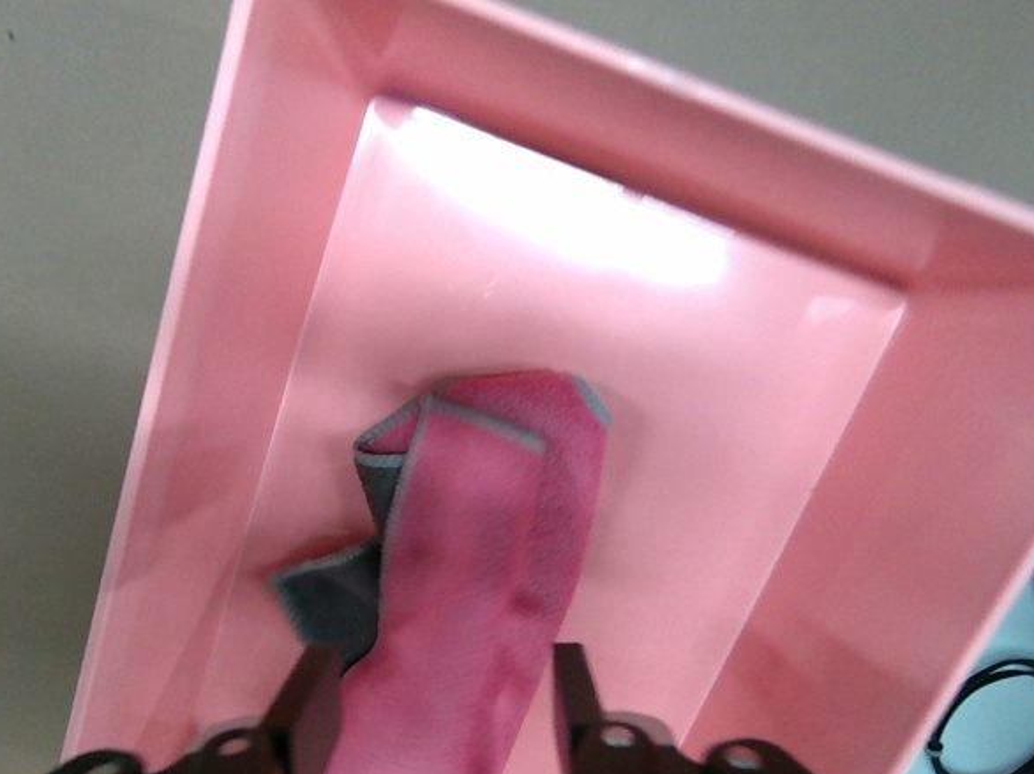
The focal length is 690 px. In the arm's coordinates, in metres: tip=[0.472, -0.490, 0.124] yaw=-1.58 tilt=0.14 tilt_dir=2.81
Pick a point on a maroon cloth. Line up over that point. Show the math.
Maroon cloth: pixel (472, 582)
Spot straight below the gripper: (472, 516)
Gap right in the picture ≈ -0.001 m
Gap up in the picture ≈ -0.027 m
Picture right, in the arm's axes = (cos(yaw), sin(yaw)) = (cos(-1.58), sin(-1.58)) = (-0.009, -1.000)
Picture up, in the arm's axes = (-sin(yaw), cos(yaw)) = (1.000, -0.009)
Move = gap right · picture right + gap up · picture up = -0.001 · (-0.009, -1.000) + (-0.027) · (1.000, -0.009) = (-0.027, 0.001) m
Target = tip + move = (0.472, -0.490) + (-0.027, 0.001) = (0.445, -0.489) m
Length of the move = √((-0.027)² + 0.001²) = 0.027 m
Lined up to begin with (within 0.02 m)? 0.027 ≥ 0.02, so no
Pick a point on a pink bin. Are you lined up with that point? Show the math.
Pink bin: pixel (223, 353)
Spot straight below the gripper: (472, 516)
Gap right in the picture ≈ -0.073 m
Gap up in the picture ≈ 0.068 m
Picture right, in the arm's axes = (cos(yaw), sin(yaw)) = (cos(-1.58), sin(-1.58)) = (-0.009, -1.000)
Picture up, in the arm's axes = (-sin(yaw), cos(yaw)) = (1.000, -0.009)
Move = gap right · picture right + gap up · picture up = -0.073 · (-0.009, -1.000) + 0.068 · (1.000, -0.009) = (0.069, 0.072) m
Target = tip + move = (0.472, -0.490) + (0.069, 0.072) = (0.541, -0.418) m
Length of the move = √(0.069² + 0.072²) = 0.100 m
Lined up (within 0.02 m)? 0.100 ≥ 0.02, so no
